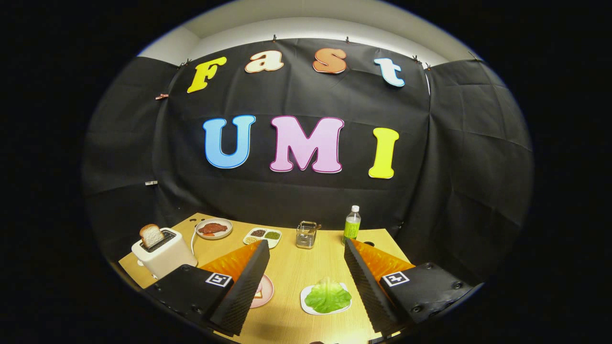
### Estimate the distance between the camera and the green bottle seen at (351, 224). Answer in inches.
23.4 inches

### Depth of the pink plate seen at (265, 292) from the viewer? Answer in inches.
13.0 inches

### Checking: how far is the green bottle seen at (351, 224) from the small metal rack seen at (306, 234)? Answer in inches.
7.6 inches

